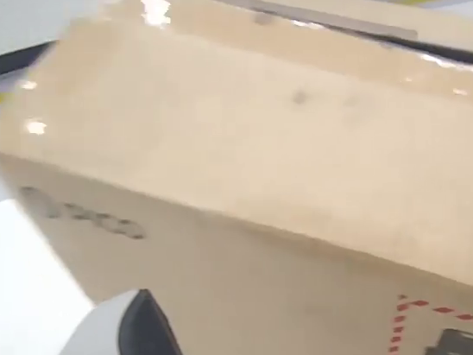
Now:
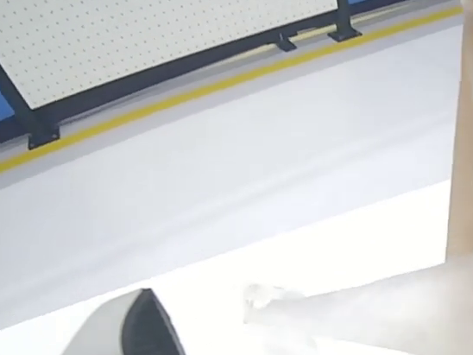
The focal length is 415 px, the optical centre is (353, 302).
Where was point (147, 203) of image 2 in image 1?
[8, 190]
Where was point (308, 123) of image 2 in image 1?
hidden
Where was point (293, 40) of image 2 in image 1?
hidden
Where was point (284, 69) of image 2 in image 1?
hidden
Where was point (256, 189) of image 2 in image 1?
hidden
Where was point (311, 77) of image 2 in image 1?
hidden
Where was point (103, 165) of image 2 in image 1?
out of view
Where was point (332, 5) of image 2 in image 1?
out of view
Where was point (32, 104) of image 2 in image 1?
out of view
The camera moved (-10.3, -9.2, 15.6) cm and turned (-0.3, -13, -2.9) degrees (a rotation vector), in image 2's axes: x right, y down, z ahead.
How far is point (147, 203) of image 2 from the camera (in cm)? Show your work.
In image 1: (8, 190)
Lens distortion: too large to triangulate
Estimated depth ≈ 134.7 cm
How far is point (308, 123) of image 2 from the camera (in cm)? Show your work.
In image 1: hidden, so can't triangulate
Estimated depth ≈ 151.7 cm
